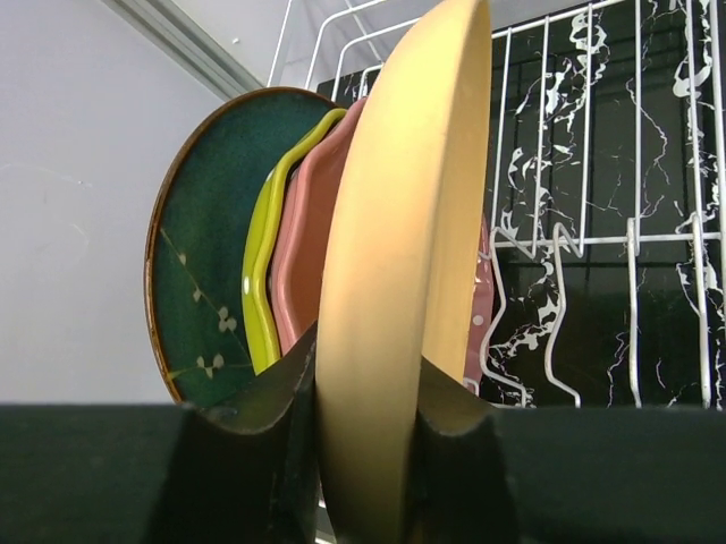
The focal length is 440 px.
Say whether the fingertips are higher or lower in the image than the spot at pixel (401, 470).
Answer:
higher
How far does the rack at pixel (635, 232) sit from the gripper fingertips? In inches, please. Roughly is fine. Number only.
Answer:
9
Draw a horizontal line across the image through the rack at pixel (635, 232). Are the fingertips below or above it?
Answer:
below
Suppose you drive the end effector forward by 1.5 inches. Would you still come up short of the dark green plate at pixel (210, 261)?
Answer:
yes
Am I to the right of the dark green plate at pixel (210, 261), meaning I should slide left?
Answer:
yes
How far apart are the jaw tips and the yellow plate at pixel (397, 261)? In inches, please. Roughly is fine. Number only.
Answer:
3
